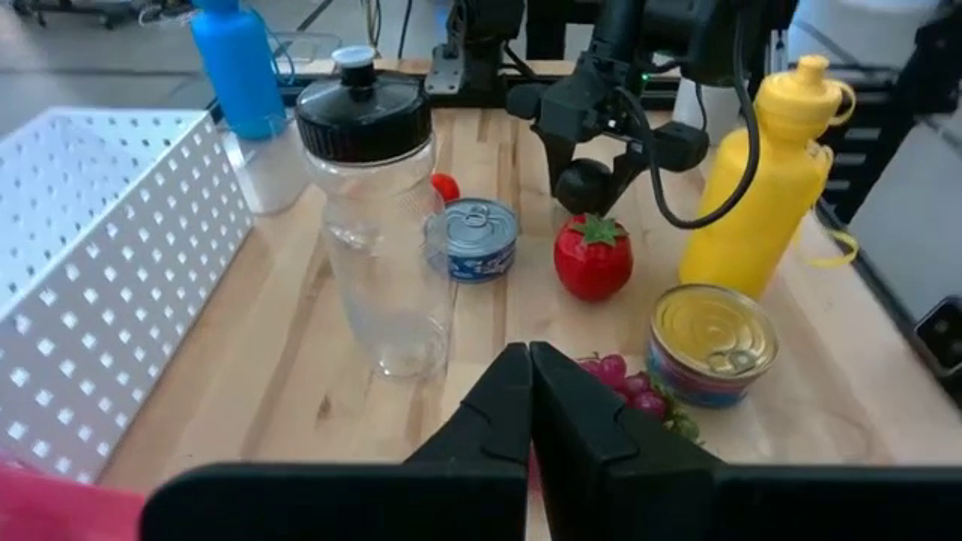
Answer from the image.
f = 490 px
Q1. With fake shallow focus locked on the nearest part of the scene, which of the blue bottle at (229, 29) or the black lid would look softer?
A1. The blue bottle.

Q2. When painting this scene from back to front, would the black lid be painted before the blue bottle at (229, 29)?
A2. No.

